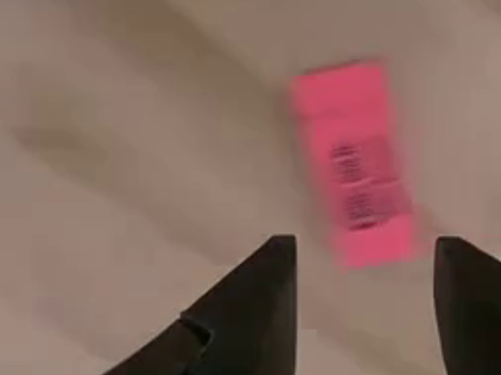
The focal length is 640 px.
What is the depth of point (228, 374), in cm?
6.2
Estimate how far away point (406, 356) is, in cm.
18.1
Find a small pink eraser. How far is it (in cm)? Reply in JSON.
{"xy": [341, 94], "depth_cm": 14.3}
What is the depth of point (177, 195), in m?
0.157
